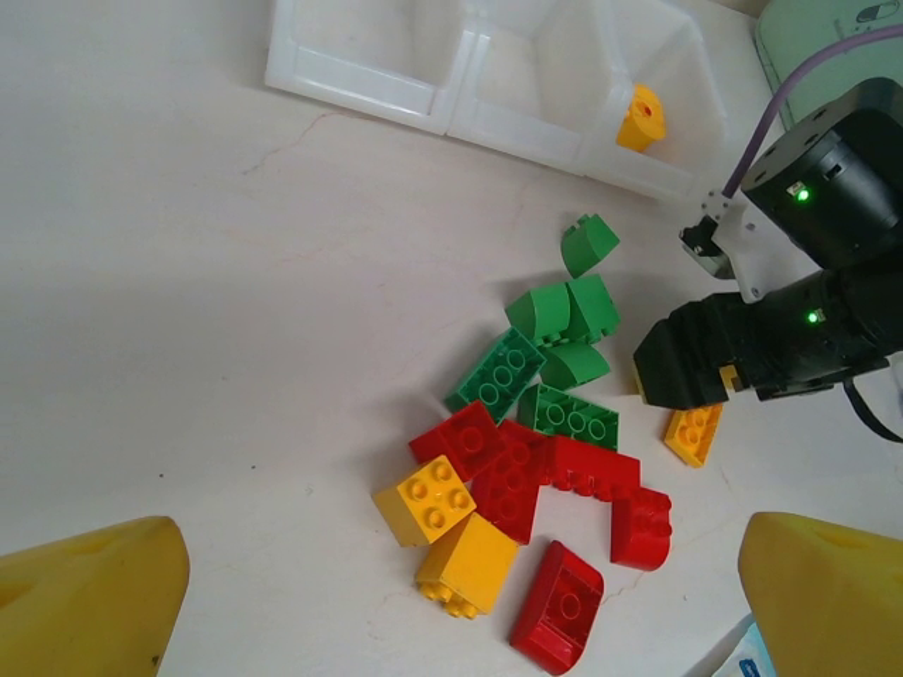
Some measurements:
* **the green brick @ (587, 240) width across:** 40 mm.
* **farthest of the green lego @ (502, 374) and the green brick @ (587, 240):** The green brick.
